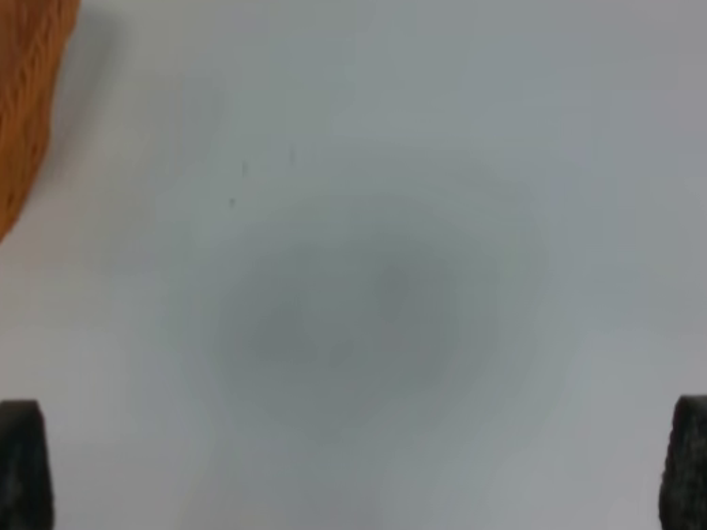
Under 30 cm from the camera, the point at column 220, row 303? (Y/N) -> N
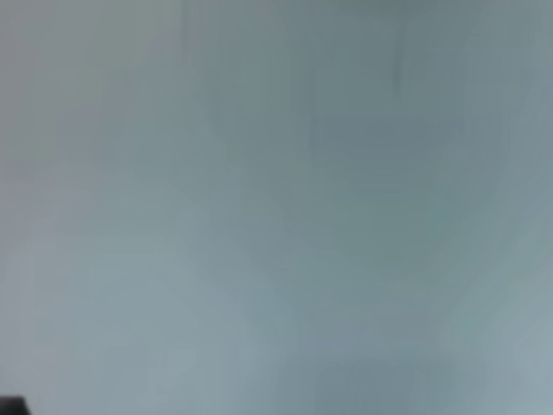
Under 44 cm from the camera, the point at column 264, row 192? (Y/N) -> Y
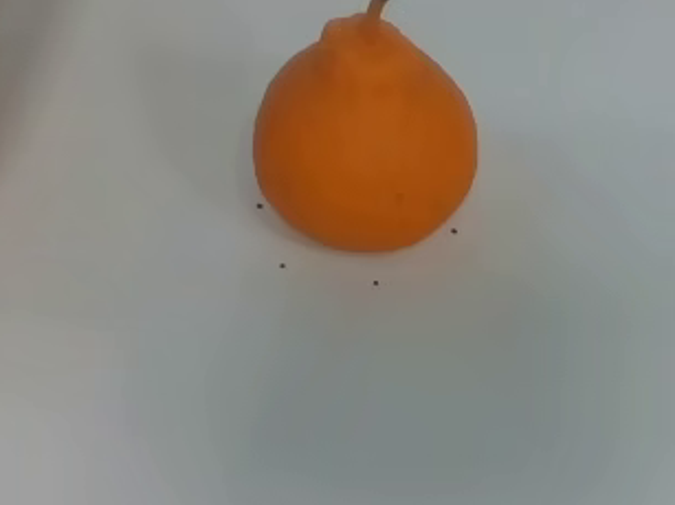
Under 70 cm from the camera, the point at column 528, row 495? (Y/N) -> Y
